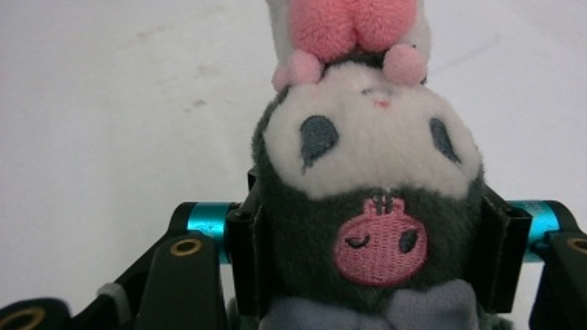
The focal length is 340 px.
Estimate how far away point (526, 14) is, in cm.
27.3
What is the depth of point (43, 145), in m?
0.230
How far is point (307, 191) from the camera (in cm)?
5.3
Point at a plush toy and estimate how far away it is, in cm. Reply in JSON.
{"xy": [332, 22], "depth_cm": 6.1}
